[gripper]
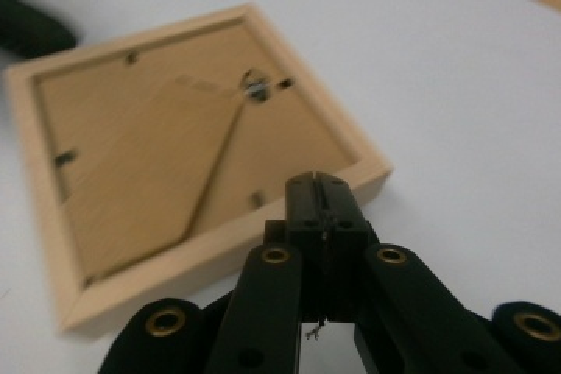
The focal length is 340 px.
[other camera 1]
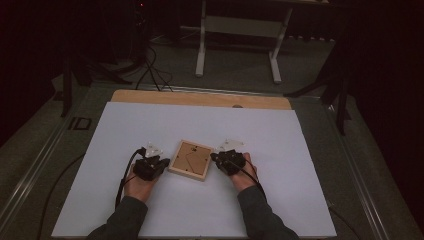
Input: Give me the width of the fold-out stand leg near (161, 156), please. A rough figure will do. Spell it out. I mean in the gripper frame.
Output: Six centimetres
